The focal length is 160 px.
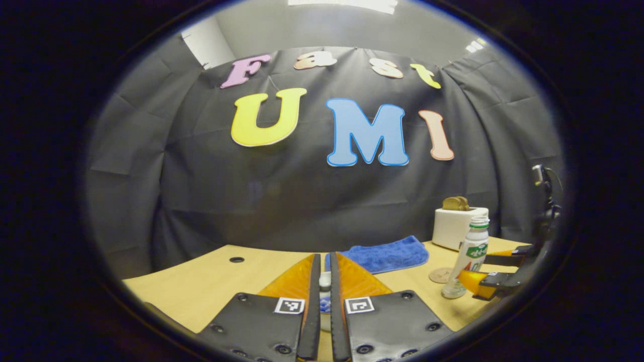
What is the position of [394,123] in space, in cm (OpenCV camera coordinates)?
(31.0, -31.3, 63.6)

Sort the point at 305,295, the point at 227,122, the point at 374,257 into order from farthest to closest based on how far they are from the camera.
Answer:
the point at 227,122
the point at 374,257
the point at 305,295

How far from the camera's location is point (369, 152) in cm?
62.2

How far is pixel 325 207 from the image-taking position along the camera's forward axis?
24.18 inches

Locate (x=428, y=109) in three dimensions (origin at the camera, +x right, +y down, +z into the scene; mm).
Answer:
(551, -455, 646)

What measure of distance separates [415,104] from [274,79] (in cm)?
73.8

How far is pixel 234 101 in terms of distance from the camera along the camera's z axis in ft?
1.964

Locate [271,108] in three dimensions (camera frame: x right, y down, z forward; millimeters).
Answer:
(-237, -378, 608)

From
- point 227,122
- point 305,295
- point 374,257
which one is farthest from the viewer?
point 227,122

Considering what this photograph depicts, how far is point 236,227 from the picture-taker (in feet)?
1.944

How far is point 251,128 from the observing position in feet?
1.951

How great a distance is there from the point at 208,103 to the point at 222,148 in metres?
0.372

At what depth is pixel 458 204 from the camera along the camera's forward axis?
1.427ft

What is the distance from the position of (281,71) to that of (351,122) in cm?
51.5

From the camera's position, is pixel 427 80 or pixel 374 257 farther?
pixel 427 80

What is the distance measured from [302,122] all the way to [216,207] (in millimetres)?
551

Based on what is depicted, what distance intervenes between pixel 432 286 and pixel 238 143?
2.841ft

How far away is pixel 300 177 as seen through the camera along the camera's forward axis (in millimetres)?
606

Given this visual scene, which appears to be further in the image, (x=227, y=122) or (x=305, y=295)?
(x=227, y=122)

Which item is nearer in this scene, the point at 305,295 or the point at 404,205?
the point at 305,295

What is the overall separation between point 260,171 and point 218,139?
0.283 m

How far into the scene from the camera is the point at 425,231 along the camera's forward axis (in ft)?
2.013

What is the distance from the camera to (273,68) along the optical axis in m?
0.633
